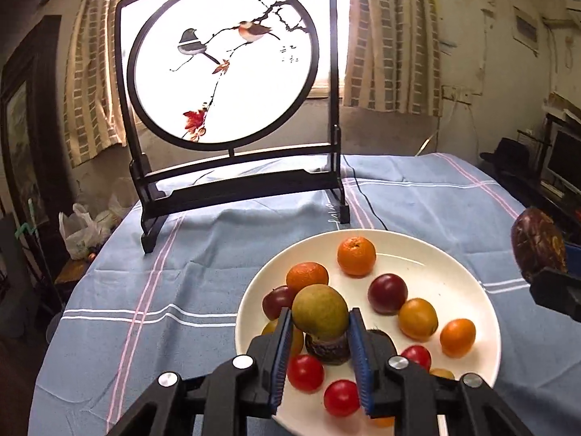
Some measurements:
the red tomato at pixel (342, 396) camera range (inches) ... 6.2
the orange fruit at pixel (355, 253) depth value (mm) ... 271
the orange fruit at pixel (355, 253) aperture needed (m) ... 0.044
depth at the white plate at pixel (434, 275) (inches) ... 10.9
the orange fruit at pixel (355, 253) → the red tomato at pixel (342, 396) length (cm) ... 15.4
